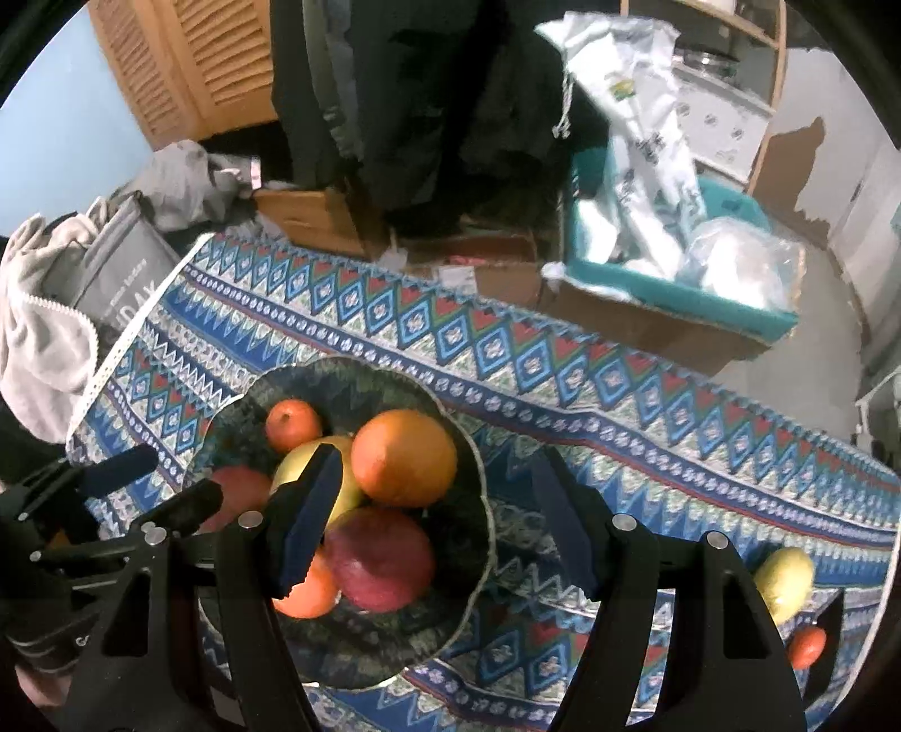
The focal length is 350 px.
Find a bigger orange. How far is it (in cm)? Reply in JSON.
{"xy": [401, 453], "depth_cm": 19.3}
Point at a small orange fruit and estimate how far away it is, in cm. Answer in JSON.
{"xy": [292, 423], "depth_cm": 24.2}
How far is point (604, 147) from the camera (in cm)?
41.1
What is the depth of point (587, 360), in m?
0.258
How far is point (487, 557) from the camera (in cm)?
17.2
